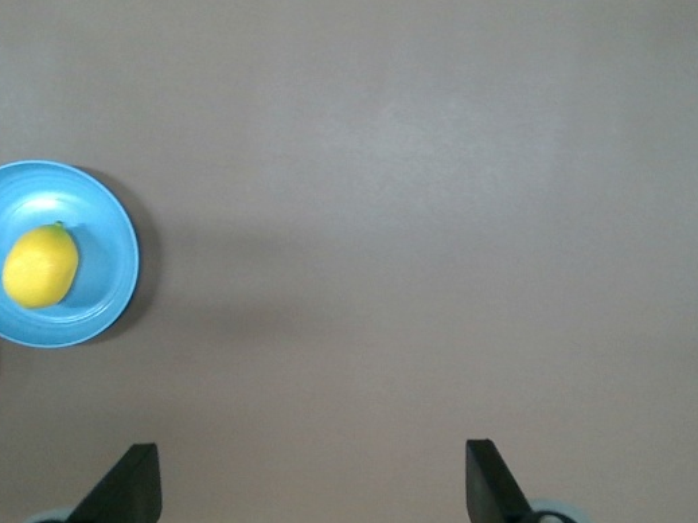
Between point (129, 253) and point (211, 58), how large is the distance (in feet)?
0.741

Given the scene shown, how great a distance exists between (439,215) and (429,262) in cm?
5.4

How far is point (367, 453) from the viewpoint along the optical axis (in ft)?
2.010

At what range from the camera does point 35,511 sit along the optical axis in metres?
0.608

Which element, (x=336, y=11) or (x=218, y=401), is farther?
(x=218, y=401)

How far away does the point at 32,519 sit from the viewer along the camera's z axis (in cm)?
60.9

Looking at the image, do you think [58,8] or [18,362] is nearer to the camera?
[58,8]

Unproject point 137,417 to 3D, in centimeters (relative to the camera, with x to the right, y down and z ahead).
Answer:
(-24.3, 18.0, 59.8)

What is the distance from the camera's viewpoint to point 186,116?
557 mm

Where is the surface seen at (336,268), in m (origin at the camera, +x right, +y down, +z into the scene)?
(-0.013, 0.008, 0.584)

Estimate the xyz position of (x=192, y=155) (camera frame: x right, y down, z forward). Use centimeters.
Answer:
(-16.9, -11.5, 56.3)

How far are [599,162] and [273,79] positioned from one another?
0.370 meters

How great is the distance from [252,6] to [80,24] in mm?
182

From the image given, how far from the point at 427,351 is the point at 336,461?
169mm

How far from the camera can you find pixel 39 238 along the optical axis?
51.4 cm

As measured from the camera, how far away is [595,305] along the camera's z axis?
599 millimetres

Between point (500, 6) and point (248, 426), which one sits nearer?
point (500, 6)

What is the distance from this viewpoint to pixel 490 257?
58.8cm

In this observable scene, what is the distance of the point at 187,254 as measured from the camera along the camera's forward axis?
576 mm

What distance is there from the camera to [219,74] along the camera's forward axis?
553 millimetres

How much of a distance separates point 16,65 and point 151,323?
309 mm
